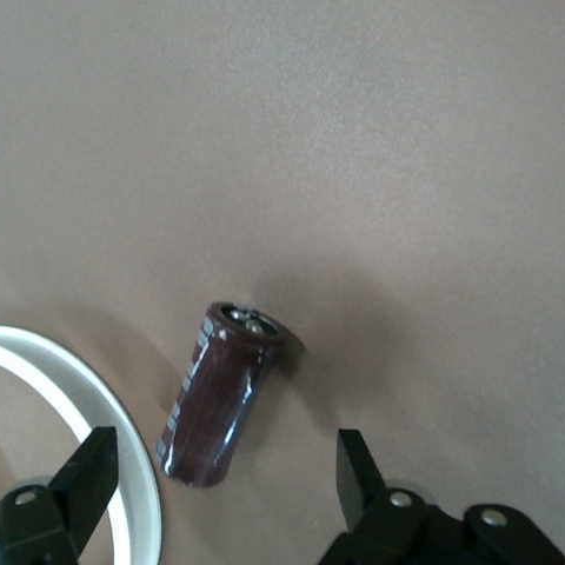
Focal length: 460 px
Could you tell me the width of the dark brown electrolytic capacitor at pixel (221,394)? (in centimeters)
About 2.5 centimeters.
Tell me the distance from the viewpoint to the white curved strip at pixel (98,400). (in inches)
The white curved strip at pixel (98,400) sits about 7.6 inches away.
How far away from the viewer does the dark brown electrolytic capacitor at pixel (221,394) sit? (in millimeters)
Around 152 millimeters.
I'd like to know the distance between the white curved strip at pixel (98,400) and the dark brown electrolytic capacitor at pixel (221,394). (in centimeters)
Close to 6.9 centimeters.
